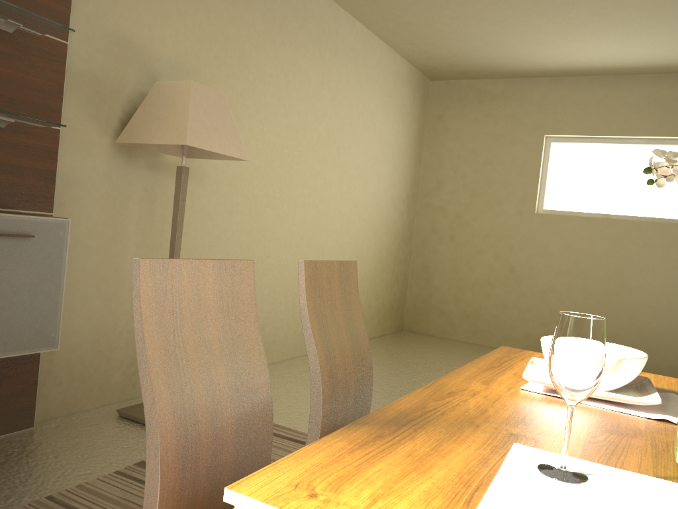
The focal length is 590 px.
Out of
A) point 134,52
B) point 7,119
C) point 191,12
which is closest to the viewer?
point 7,119

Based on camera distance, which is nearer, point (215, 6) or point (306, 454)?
point (306, 454)

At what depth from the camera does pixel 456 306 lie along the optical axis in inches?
266

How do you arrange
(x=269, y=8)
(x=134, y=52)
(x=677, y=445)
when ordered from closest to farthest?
(x=677, y=445) < (x=134, y=52) < (x=269, y=8)

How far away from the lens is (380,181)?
605 centimetres

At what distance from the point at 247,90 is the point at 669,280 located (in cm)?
444

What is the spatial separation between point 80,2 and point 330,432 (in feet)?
8.01

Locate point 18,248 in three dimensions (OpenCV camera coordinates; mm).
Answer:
(-1266, -22, 2318)

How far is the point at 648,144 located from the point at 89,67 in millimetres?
5335

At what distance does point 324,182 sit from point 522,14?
2098 millimetres

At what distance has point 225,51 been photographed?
379 centimetres

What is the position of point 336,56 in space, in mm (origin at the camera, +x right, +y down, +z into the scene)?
(-25, -1688, 5000)

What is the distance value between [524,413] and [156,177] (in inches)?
109

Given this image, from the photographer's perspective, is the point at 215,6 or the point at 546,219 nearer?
the point at 215,6

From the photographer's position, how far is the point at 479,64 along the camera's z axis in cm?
614

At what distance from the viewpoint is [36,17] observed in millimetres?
2379

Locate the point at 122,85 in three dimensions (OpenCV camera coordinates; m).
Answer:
(-1.15, -0.90, 3.12)

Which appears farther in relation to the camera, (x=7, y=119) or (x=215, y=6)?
(x=215, y=6)

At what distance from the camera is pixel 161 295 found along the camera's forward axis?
1.13 meters

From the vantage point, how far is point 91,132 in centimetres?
299

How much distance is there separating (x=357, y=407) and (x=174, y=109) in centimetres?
188

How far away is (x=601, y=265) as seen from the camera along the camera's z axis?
6040mm

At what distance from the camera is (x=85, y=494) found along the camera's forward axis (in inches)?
88.6
